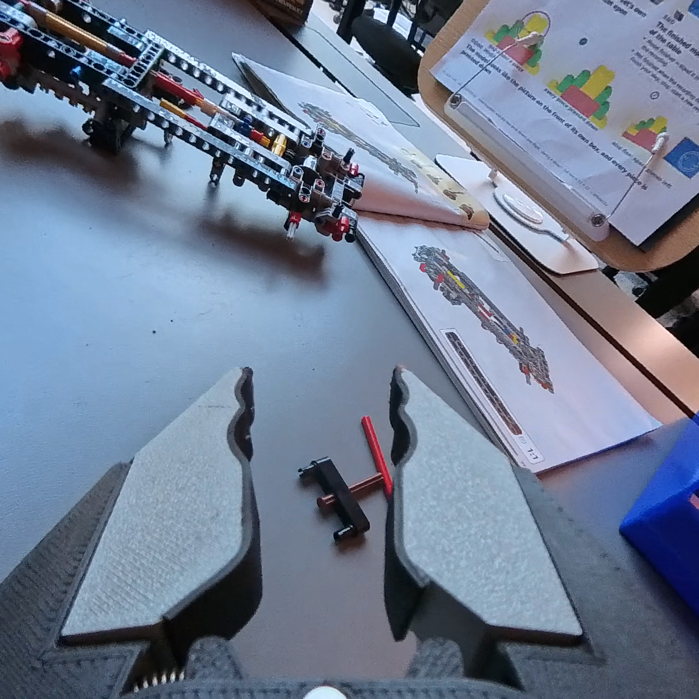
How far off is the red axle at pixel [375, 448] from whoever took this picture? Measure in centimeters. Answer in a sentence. Relative to the camera, the red axle at pixel [375, 448] sits at a depth of 21.9 centimeters.
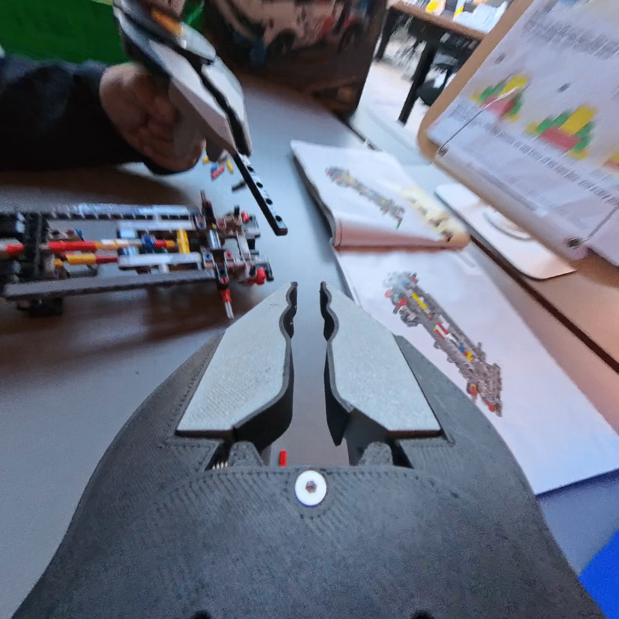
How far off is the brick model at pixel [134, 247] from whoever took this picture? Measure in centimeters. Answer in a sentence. Relative to the camera, the brick model at pixel [134, 247] sits at a depth of 19.0 centimeters.
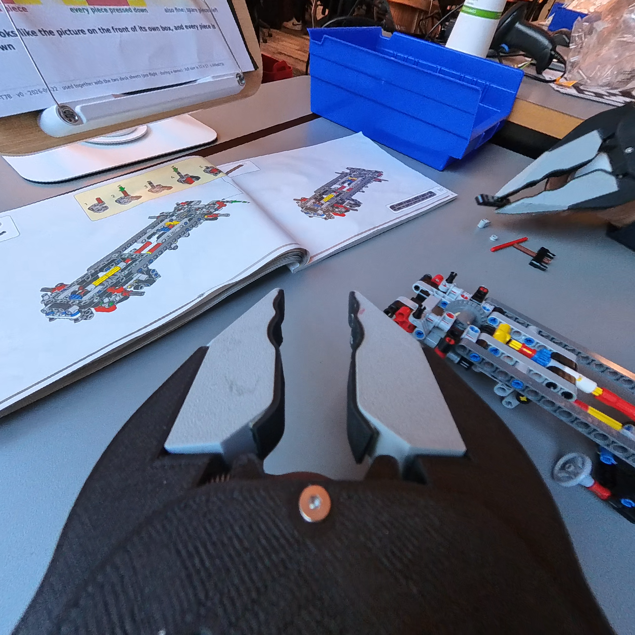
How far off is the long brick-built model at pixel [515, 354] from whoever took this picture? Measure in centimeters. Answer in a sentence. Relative to the camera, the long brick-built model at pixel [515, 354] sits at a depth of 15.8 centimeters.
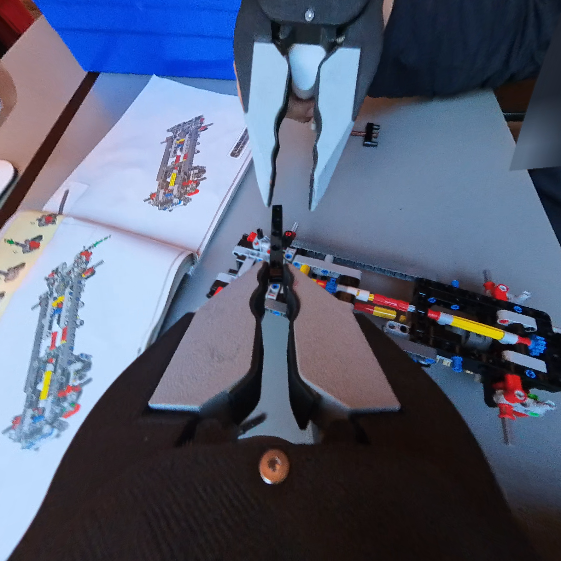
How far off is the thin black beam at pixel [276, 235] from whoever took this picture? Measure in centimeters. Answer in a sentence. Relative to the camera, the thin black beam at pixel [276, 235] sits at a depth of 16.6 centimeters.
